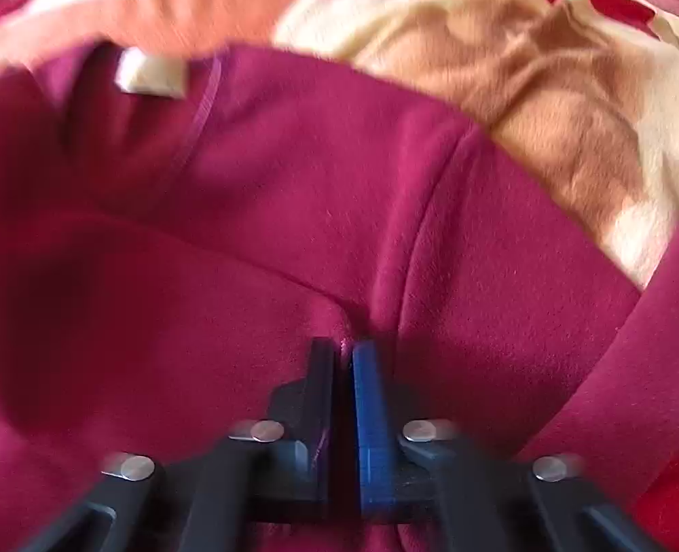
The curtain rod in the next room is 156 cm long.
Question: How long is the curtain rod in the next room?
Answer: The curtain rod in the next room is 156 cm long.

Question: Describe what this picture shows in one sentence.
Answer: A black gripper with a blue inner face on one finger is over a maroon garment, which lies on a soft fabric patterned in orange, cream and red.

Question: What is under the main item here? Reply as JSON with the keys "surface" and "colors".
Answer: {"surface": "soft patterned fabric, like a blanket", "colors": ["orange", "cream", "red"]}

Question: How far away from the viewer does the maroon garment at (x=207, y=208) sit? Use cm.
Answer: ~15.6 centimetres

